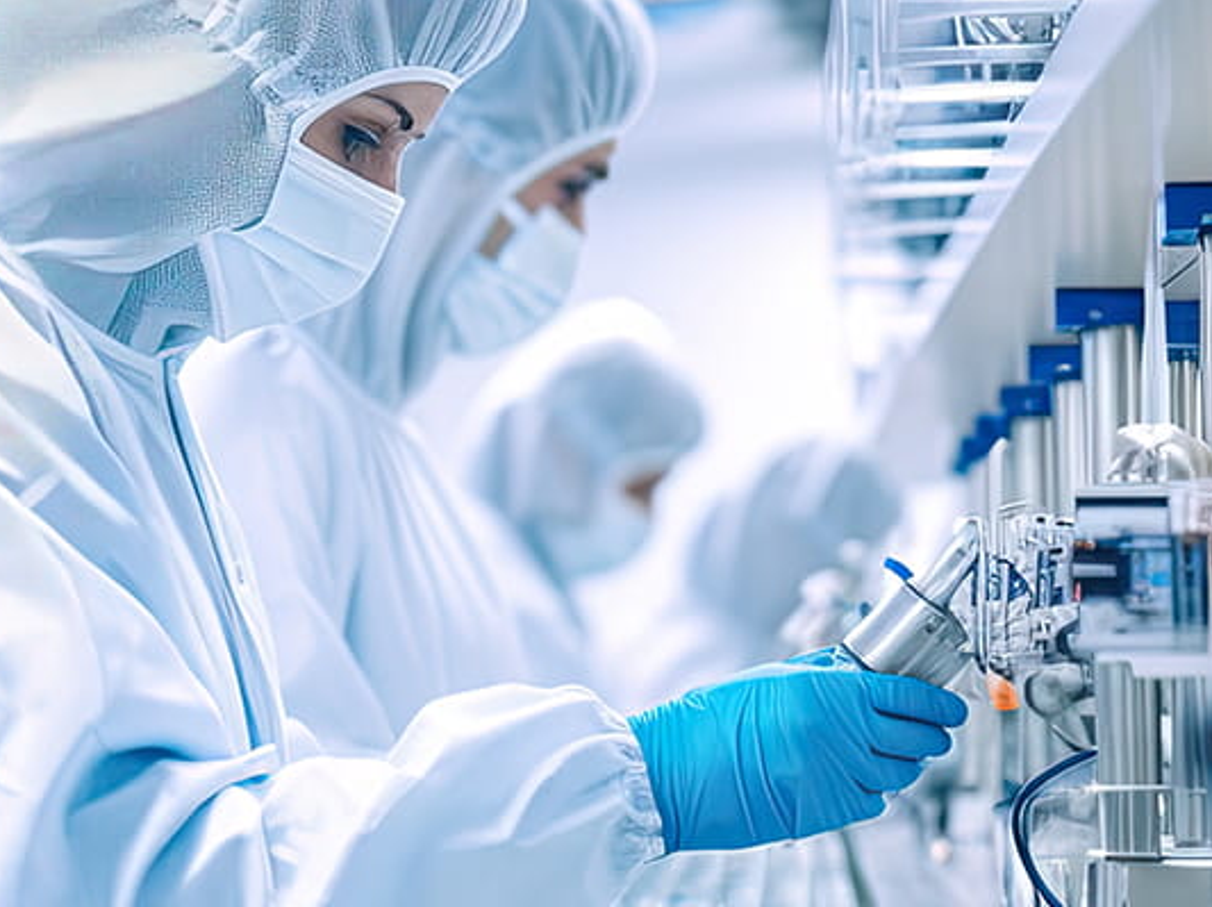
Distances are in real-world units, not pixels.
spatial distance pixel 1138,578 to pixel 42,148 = 65.4 cm
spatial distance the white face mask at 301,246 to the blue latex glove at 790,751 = 43.8 cm
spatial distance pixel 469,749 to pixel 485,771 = 1.4 cm
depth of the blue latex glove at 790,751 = 192.9 cm
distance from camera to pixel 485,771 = 184.3 cm
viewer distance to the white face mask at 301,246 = 213.3 cm
